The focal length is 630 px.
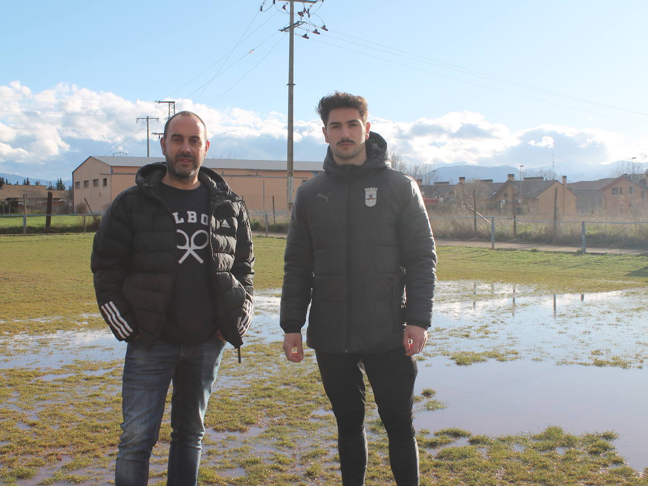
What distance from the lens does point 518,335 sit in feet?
24.3

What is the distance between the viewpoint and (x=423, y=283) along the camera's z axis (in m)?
2.78

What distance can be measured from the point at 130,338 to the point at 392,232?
1.25m

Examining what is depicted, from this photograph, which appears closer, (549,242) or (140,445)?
(140,445)

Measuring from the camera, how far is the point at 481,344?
273 inches

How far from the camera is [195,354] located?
112 inches

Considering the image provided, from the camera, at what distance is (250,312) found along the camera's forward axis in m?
3.05

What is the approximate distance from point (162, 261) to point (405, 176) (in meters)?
1.18

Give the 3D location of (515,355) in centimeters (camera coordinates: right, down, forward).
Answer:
(195, 115, 635)

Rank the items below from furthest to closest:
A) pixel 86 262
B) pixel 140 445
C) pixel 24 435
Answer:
1. pixel 86 262
2. pixel 24 435
3. pixel 140 445

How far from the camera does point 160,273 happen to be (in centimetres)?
275

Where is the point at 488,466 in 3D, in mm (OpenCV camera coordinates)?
(931, 1263, 3530)

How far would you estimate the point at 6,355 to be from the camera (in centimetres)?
648

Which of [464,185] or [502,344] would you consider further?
[464,185]

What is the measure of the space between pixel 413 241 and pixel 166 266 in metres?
1.10

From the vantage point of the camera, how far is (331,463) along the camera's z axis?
11.9ft

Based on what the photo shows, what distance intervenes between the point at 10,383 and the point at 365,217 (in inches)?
160

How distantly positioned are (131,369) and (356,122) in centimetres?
149

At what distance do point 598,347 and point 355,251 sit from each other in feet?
16.1

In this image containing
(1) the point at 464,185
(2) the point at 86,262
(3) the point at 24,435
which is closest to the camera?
(3) the point at 24,435

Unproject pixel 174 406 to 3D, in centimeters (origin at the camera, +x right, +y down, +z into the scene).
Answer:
(-69, 75, 290)

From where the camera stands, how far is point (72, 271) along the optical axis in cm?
1500

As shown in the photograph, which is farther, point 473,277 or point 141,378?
point 473,277
